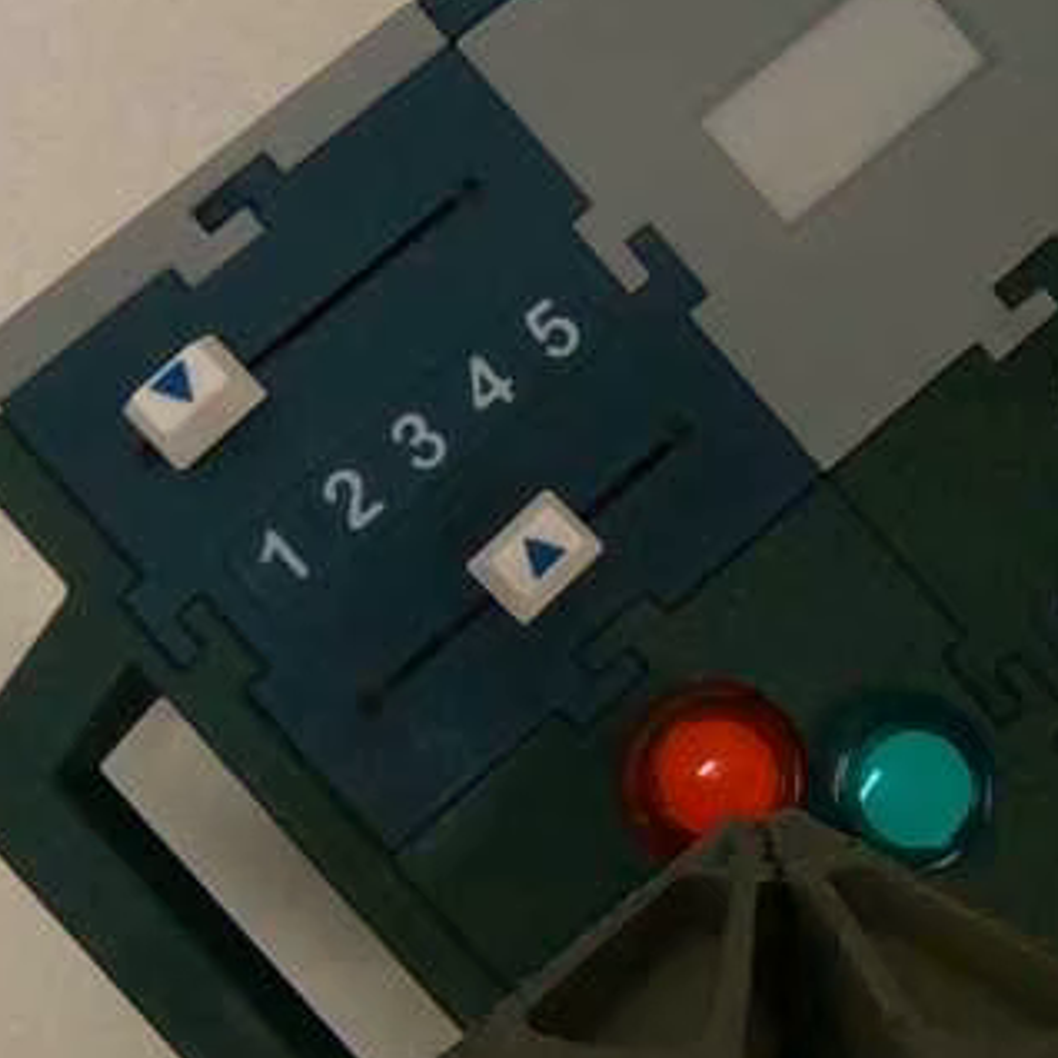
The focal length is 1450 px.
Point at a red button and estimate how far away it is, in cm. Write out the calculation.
Pixel: (713, 770)
Opposite edges: (629, 796), (789, 732)
Size in the image = sqrt((789 - 629)**2 + (796 - 732)**2) = 172 px
Real size ~ 2.9 cm
Depth = focal length * real size / size in the image = 1450 * 2.9 / 172 = 24.4 cm
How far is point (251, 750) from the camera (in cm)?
23.8
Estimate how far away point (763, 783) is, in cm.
23.8
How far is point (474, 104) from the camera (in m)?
0.248
